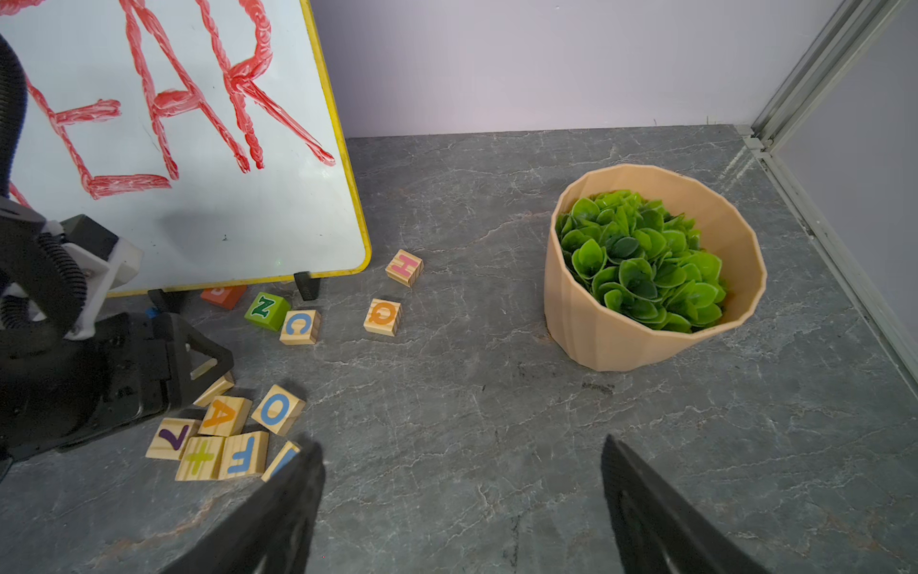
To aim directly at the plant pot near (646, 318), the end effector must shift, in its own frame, down.
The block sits 283 mm from the gripper's fingertips.
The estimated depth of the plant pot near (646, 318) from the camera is 199 mm.
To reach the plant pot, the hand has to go right.
